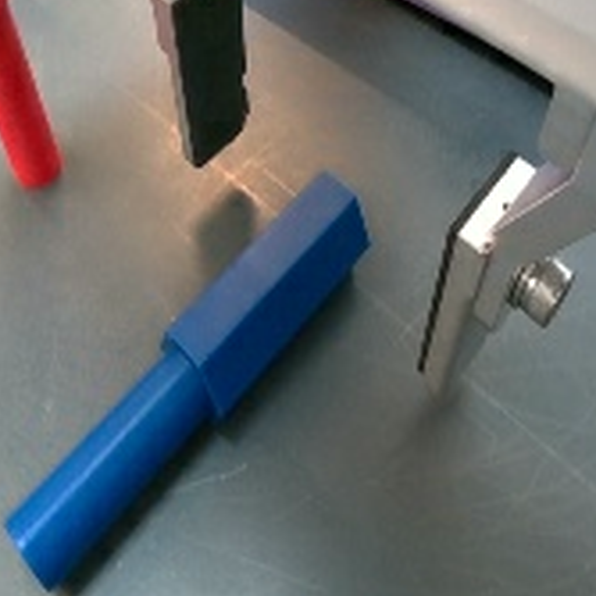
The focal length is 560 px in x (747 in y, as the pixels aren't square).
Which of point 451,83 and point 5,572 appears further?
point 451,83

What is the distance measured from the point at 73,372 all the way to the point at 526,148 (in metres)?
0.149

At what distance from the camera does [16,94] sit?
16.1cm

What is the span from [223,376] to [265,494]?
0.023 meters

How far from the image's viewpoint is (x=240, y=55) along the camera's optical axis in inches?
6.80

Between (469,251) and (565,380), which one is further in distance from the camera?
(565,380)

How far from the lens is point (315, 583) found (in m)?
0.118

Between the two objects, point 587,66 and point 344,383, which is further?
point 344,383

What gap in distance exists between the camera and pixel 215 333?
0.125 metres

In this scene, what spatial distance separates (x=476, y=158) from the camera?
0.183 metres

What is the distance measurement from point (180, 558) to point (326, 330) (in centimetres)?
5.8

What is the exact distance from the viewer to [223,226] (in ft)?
0.557

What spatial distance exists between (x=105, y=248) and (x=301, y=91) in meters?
0.081

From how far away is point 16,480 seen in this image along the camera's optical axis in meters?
0.130

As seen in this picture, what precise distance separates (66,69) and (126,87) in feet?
0.086

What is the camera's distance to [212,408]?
129 millimetres

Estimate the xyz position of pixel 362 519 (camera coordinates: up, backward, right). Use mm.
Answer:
(-38, -124, 15)

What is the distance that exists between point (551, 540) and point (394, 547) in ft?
0.115

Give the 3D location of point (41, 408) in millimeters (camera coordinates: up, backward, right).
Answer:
(-21, -140, -66)

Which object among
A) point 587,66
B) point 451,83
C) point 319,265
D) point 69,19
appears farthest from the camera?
point 69,19

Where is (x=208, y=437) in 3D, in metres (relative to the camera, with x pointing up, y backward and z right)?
(-0.026, -0.135, -0.022)

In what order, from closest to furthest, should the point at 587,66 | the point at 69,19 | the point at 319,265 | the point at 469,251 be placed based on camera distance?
the point at 587,66 → the point at 469,251 → the point at 319,265 → the point at 69,19

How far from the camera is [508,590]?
116mm
